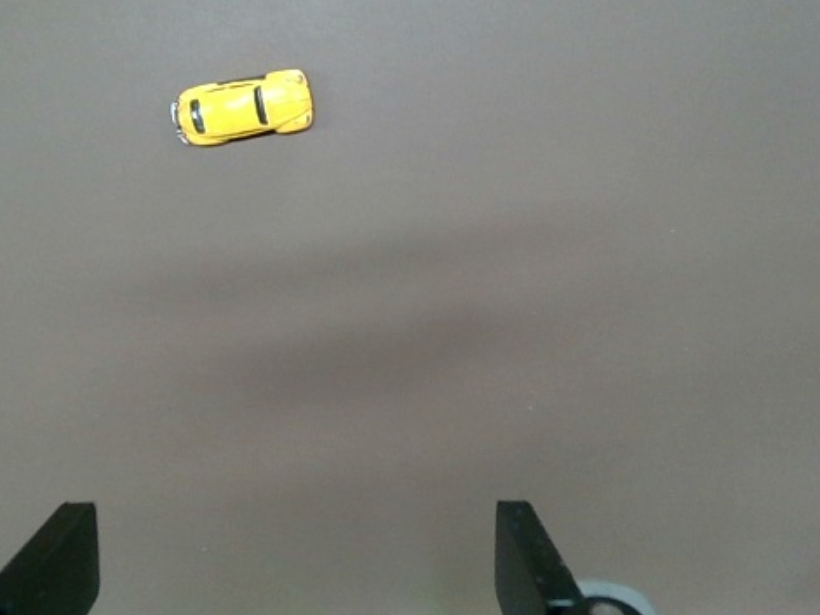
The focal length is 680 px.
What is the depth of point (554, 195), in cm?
55.9
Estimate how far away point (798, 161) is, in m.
0.553
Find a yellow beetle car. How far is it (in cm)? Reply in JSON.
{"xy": [215, 114], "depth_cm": 51.4}
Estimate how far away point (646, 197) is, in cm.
56.0
